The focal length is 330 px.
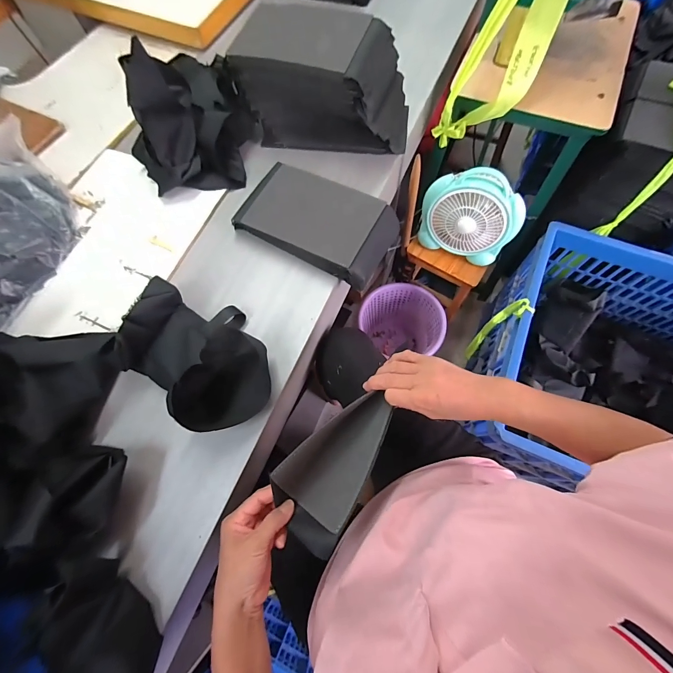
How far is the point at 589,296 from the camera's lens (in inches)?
39.93

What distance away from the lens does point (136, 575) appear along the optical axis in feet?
1.432

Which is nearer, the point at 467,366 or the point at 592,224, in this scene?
the point at 592,224

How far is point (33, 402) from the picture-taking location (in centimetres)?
44.8

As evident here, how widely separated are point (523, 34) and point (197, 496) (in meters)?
0.994

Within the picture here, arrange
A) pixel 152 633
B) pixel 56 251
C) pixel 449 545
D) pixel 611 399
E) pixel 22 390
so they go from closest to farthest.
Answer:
pixel 449 545 < pixel 152 633 < pixel 22 390 < pixel 56 251 < pixel 611 399

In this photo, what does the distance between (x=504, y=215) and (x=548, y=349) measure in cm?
45.5

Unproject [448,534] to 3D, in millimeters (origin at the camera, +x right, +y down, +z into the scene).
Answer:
(102, 180, 296)

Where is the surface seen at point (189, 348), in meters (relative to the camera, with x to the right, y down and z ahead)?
(-0.226, 0.019, 0.503)

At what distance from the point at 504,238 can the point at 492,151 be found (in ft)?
2.525

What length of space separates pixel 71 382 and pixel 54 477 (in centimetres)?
13.3

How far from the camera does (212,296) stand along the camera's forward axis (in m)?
0.579

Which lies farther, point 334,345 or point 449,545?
point 334,345

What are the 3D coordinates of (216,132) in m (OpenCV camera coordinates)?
(-0.228, -0.388, 0.620)

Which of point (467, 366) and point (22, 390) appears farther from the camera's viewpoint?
point (467, 366)

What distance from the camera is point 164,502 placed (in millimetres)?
472

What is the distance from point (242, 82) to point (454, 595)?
79.4 cm

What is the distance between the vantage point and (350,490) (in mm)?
396

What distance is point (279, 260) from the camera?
61.4 centimetres

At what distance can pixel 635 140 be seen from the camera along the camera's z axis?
764mm

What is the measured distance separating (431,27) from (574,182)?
1.837ft

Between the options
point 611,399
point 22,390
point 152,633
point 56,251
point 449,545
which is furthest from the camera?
point 611,399

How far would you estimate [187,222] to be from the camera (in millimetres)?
637
